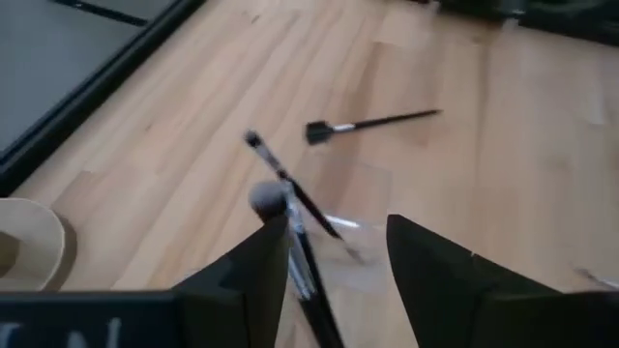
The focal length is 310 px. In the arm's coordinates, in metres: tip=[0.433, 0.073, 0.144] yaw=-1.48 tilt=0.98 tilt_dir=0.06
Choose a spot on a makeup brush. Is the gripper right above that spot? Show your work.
Makeup brush: pixel (319, 130)
Spot straight below the gripper: (323, 299)
Gap right in the image ≈ 0.003 m
Gap up in the image ≈ 0.177 m
Image right, in the arm's axes = (cos(yaw), sin(yaw)) = (cos(-1.48), sin(-1.48)) = (0.091, -0.996)
Image up, in the arm's axes = (-sin(yaw), cos(yaw)) = (0.996, 0.091)
Move = gap right · image right + gap up · image up = 0.003 · (0.091, -0.996) + 0.177 · (0.996, 0.091) = (0.177, 0.013) m
New position = tip + move = (0.433, 0.073) + (0.177, 0.013) = (0.610, 0.086) m
Length of the move = √(0.177² + 0.013²) = 0.177 m
Lined up (within 0.02 m)? 0.177 ≥ 0.02, so no
